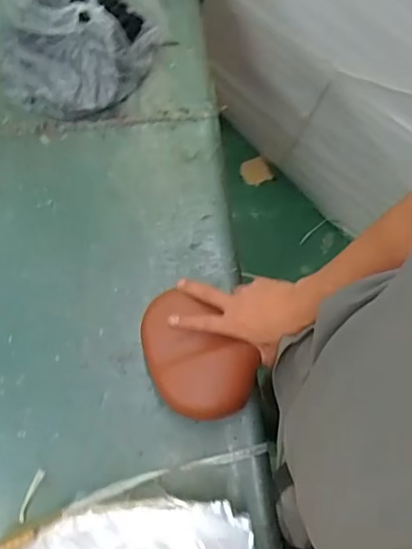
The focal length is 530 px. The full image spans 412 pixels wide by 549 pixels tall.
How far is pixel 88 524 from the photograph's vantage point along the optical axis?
2.132ft

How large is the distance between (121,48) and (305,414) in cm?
66.4

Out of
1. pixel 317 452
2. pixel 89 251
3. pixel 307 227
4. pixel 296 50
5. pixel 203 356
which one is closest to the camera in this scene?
pixel 317 452

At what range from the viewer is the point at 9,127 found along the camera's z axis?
0.92 m

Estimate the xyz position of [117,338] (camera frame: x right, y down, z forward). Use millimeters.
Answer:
(-135, 97, 804)

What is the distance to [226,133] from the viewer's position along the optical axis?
1738mm

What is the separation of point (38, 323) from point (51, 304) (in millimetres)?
34

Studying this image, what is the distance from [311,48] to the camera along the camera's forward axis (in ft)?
3.85

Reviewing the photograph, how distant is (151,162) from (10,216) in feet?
0.82

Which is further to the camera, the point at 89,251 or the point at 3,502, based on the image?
the point at 89,251

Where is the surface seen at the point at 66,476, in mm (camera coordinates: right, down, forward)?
(-197, 286, 741)

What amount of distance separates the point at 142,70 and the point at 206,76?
4.61 inches

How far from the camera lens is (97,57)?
874 millimetres

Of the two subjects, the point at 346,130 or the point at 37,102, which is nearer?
the point at 37,102

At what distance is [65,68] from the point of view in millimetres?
899

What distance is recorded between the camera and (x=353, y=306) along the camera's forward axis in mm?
497

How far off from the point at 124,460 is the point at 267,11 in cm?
99.1

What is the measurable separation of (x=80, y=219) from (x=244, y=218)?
80.6cm

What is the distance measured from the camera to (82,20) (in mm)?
837

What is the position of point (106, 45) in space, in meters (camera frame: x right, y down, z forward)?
(-0.162, -0.371, 0.857)

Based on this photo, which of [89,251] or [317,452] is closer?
[317,452]

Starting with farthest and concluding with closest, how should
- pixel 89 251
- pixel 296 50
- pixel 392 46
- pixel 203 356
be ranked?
pixel 296 50, pixel 392 46, pixel 89 251, pixel 203 356

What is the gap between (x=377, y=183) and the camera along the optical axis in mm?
1314
